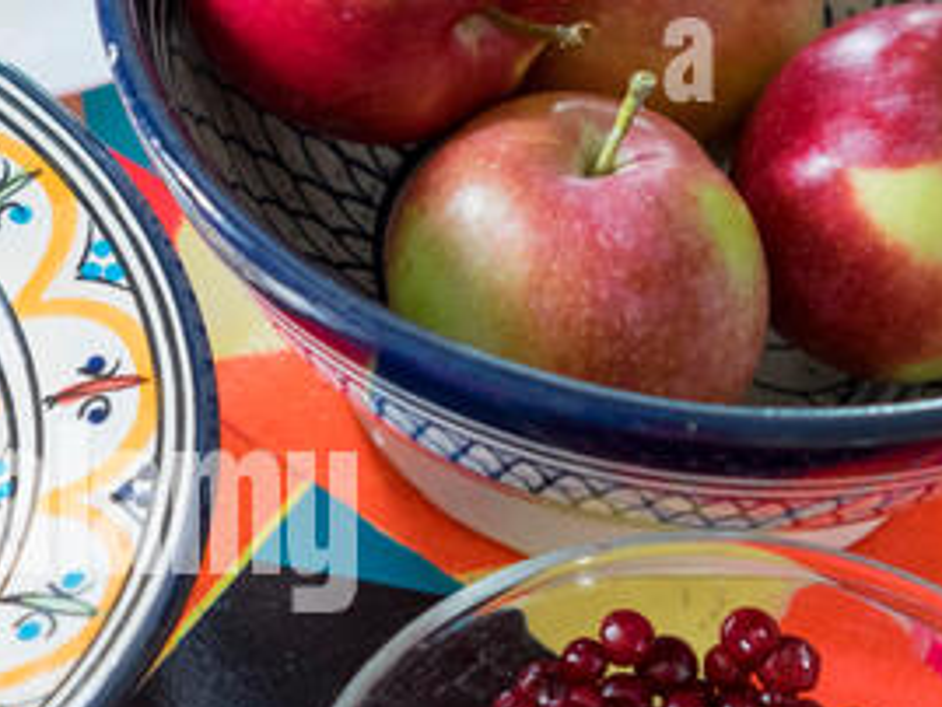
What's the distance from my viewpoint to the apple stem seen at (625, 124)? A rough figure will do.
49 cm
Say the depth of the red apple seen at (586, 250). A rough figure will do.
48 cm
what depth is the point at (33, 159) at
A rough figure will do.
53 cm
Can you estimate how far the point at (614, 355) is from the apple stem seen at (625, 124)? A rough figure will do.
4 cm
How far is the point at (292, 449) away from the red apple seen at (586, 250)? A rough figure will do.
10 cm
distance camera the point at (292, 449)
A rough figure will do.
56 cm
